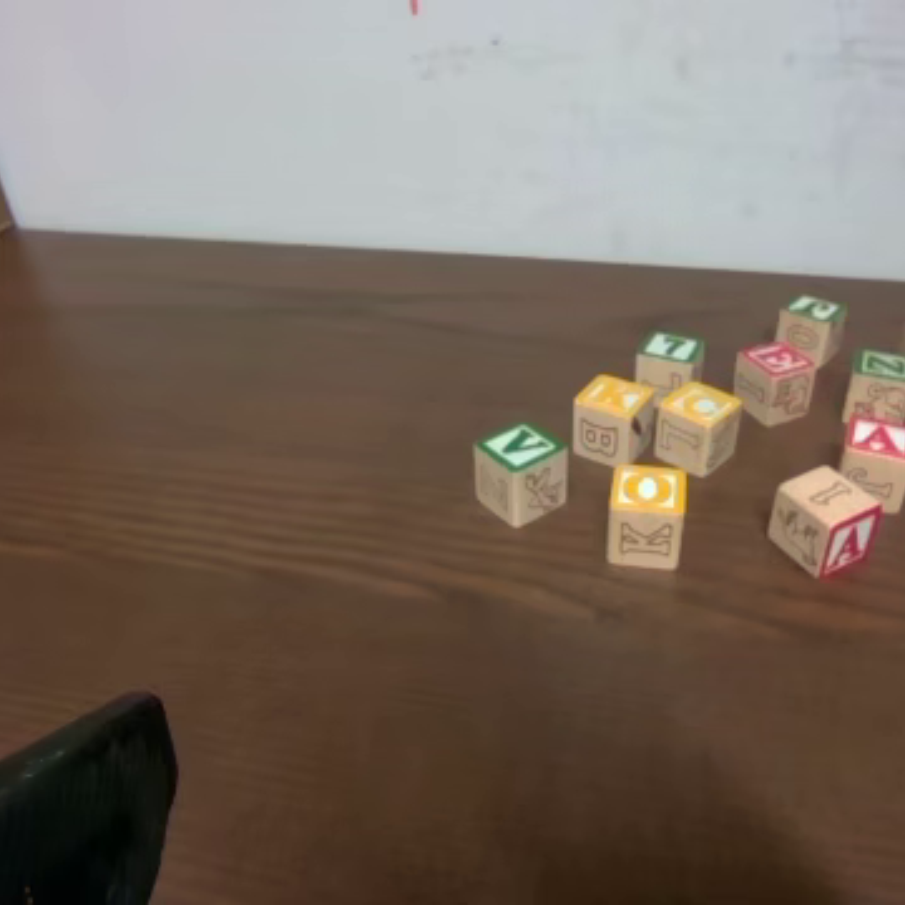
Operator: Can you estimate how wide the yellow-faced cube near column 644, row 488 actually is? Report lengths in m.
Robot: Probably around 0.029 m.
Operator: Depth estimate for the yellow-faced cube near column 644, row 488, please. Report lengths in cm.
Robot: The yellow-faced cube near column 644, row 488 sits about 33.0 cm away.
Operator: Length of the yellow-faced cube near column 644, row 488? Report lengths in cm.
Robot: About 4.0 cm, I think.
